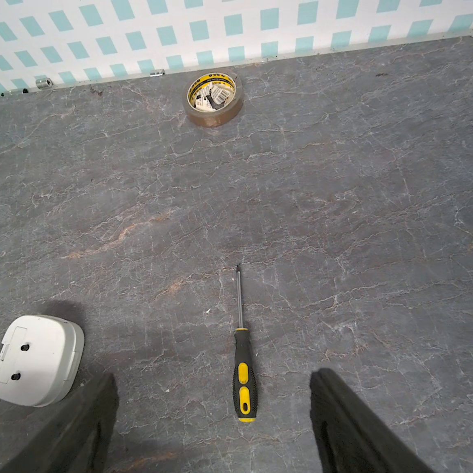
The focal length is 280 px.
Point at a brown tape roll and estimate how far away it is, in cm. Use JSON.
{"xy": [216, 118], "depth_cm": 44.8}
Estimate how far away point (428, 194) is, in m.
0.355
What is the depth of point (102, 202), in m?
0.442
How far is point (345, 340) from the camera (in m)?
0.310
